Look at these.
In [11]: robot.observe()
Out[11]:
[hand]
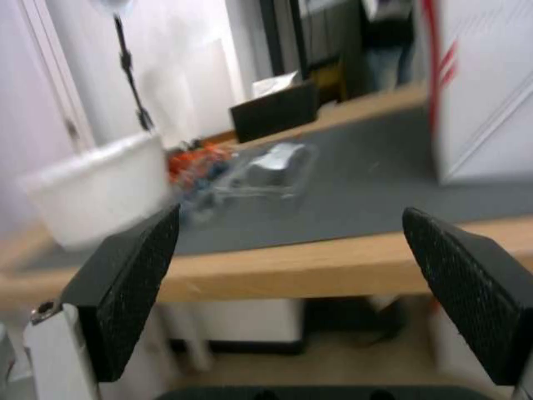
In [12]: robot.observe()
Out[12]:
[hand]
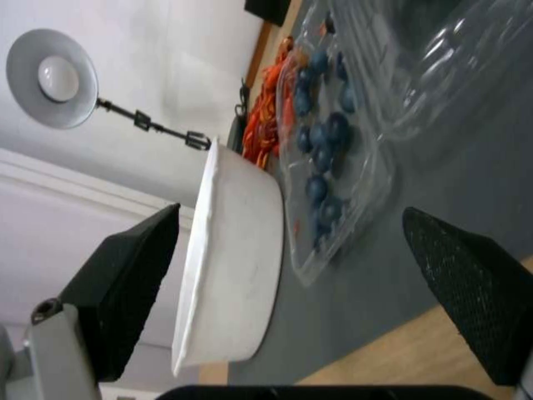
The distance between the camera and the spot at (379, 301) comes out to 15.9 cm.
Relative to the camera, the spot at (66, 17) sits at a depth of 67.4 cm.
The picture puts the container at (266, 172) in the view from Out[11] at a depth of 36.4 cm.
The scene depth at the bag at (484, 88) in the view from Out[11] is 21.6 cm.
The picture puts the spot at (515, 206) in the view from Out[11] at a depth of 20.3 cm.
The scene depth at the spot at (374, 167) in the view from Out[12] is 18.4 cm.
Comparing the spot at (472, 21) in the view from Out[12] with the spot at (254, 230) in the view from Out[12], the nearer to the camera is the spot at (472, 21) in the view from Out[12].
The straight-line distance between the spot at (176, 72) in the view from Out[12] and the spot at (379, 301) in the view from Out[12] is 77.1 cm.
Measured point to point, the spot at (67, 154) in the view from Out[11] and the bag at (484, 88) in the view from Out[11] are 113.3 cm apart.
